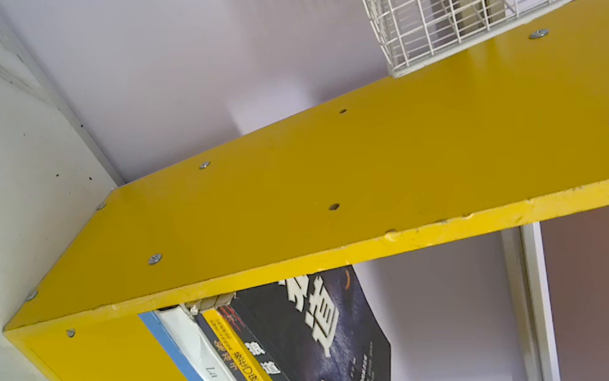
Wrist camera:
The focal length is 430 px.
> Tell me the distance between the camera and the surface at (540, 283).
20.8 inches
> Range to the surface at (195, 322)?
10.4 inches
> Estimate the distance between the camera and the surface at (492, 289).
22.6 inches
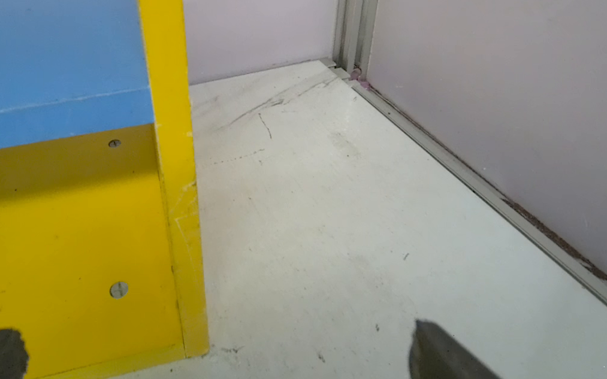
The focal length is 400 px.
> Tell me the distance between the camera and the surface at (284, 42).
18.2 inches
> Range to the surface at (485, 44)?
14.0 inches
> Estimate the distance between the camera and the surface at (26, 56).
4.9 inches
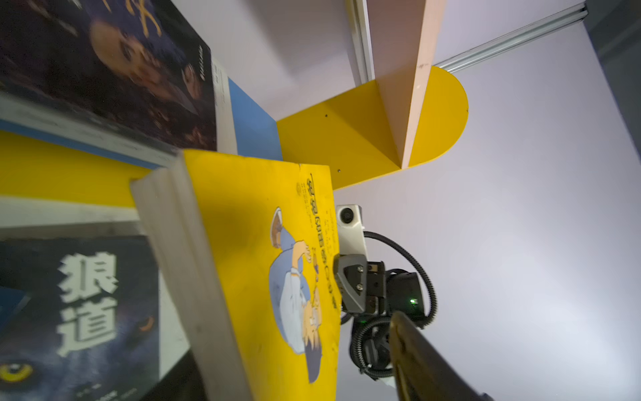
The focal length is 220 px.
> Tell me the distance between the camera and the surface at (350, 78).
24.7 inches
> Range to the surface at (545, 323)?
23.5 inches
> Estimate the distance between the camera and the surface at (463, 108).
16.9 inches
